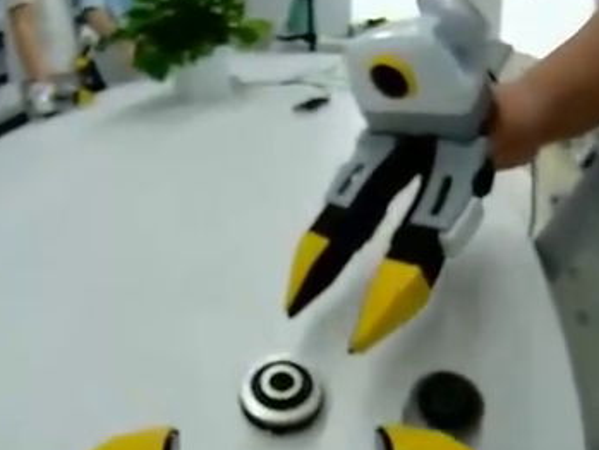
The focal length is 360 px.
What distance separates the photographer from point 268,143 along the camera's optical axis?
1.680 ft

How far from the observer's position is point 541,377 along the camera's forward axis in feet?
0.591

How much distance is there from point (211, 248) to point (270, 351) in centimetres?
11.8

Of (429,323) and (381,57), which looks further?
(429,323)

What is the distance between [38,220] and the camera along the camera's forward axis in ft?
1.118

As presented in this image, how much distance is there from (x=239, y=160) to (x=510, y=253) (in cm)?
33.1

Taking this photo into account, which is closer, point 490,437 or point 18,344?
point 490,437

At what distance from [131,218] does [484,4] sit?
5200mm

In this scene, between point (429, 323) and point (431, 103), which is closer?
point (431, 103)

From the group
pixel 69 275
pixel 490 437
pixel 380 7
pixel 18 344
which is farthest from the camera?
pixel 380 7

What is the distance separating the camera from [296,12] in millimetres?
1854

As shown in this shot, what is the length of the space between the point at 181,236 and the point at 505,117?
27.3 centimetres

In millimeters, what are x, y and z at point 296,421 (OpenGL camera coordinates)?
(0, -90, -150)

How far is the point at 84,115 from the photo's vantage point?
2.629 ft

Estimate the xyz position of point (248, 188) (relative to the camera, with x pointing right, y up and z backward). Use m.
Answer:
(-0.055, 0.040, -0.390)

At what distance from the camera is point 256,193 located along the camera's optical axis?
37.7 centimetres

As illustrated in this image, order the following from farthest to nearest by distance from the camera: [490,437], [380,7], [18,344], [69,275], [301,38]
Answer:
[380,7], [301,38], [69,275], [18,344], [490,437]

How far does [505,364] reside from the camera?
0.625 ft

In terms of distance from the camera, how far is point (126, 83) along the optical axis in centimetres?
125.6

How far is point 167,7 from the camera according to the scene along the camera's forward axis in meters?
0.647

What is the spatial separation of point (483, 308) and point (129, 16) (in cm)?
84.1

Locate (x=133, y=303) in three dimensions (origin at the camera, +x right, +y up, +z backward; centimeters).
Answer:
(-11.8, -5.4, -23.5)

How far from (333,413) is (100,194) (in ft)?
1.182
